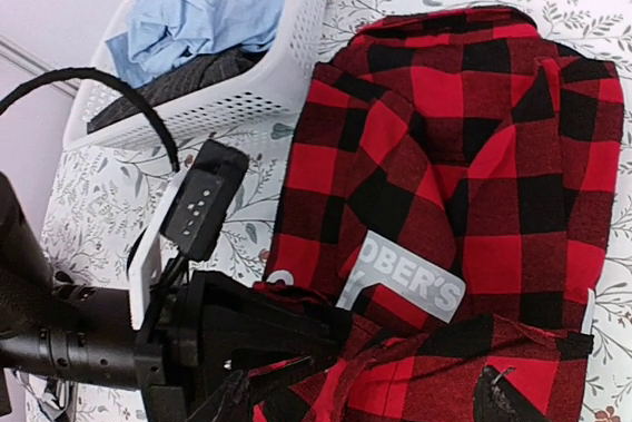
* **the flannel at x=458, y=137 vertical alignment error from the tool axis, hand camera (cm; positive means down):** -1.1
* **the basket at x=270, y=90 height off gripper centerline, wrist view (cm; positive means down):** -3.9
* **tool tip to the grey label at x=384, y=263 (cm):** 14.7
* **fingertip-to-flannel at x=458, y=137 lateral offset (cm; count right as positive):** +7.2
* **lateral correction for the basket at x=270, y=90:** left
* **fingers to the flannel at x=458, y=137 forward along the approach axis (cm):** 19.6
